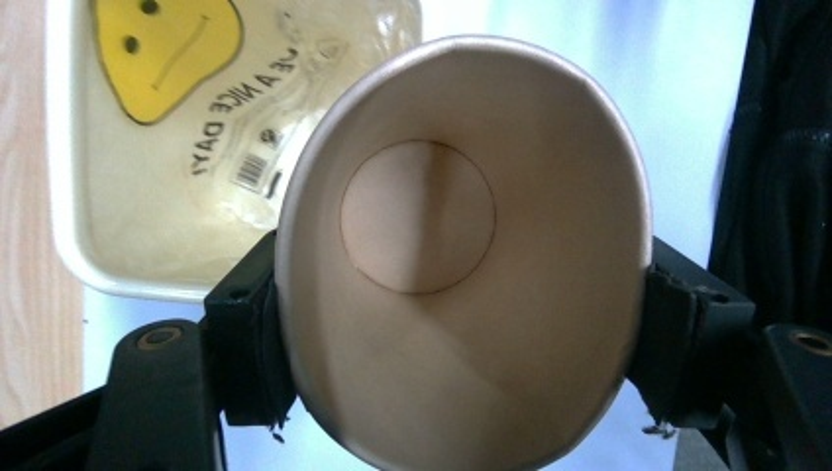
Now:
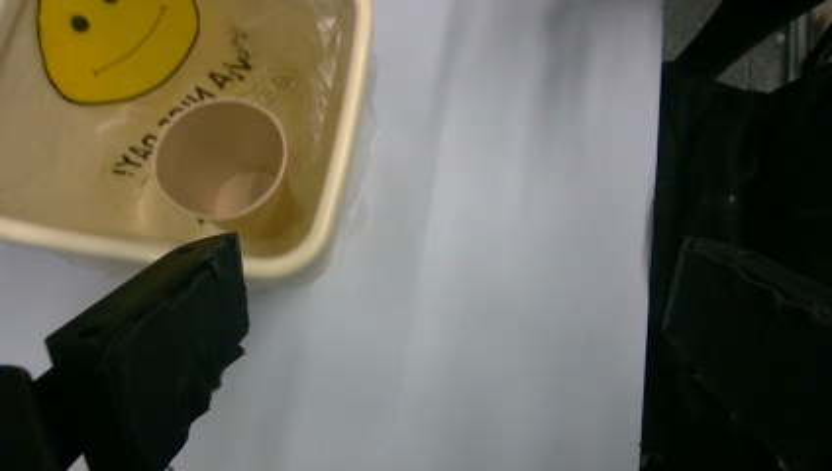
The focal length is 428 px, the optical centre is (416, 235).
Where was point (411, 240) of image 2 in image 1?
hidden
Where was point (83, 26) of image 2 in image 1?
[134, 46]
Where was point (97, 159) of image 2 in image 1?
[173, 165]
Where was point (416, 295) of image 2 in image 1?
hidden
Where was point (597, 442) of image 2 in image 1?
hidden
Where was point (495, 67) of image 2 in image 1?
out of view
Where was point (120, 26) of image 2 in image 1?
[169, 34]
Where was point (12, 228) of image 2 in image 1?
[148, 285]
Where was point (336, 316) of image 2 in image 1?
hidden
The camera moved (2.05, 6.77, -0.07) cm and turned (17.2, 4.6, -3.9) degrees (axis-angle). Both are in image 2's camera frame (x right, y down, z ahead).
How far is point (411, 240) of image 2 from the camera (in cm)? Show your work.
Match in image 1: hidden, so can't triangulate
Depth ≈ 33.5 cm
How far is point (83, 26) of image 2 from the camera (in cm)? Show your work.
Match in image 1: (134, 46)
Lens distortion: small
With the camera's turn undone = (134, 46) rotated by (-17.2, -4.6, 3.9) degrees = (119, 161)
Shift in y = 161 - 26 = 135 px
Pixels from centre = 161 - 235 = -74 px
Depth = (focal length × move down - pixels from centre × move ahead) / shift = (428 × 6.77 - (-74) × (-0.07)) / 135 = (2897.56 - 5.18) / 135 = 2892.38 / 135 = 21.4 cm
